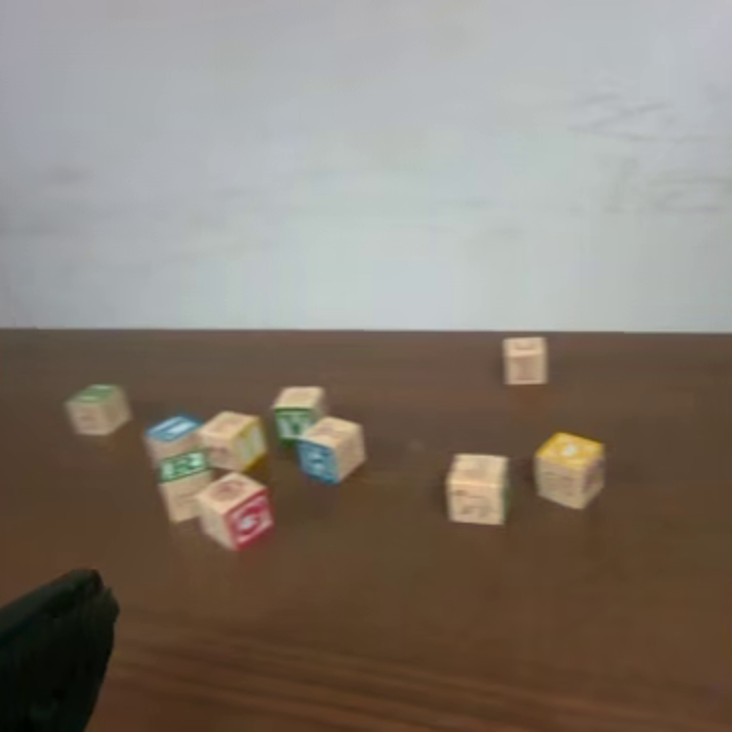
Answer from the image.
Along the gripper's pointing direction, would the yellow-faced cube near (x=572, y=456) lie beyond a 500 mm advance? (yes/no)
No
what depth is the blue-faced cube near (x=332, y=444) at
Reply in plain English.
Close to 432 mm.
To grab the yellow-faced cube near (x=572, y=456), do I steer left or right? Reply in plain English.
I'm going with right.
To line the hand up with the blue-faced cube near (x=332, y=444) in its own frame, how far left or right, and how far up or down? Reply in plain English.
The alignment correction needed for the blue-faced cube near (x=332, y=444) in the end effector's frame is 61 mm to the left and 156 mm down.
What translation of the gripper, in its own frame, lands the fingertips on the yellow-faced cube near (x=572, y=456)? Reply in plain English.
Go 87 mm to the right, 143 mm down and 265 mm forward.
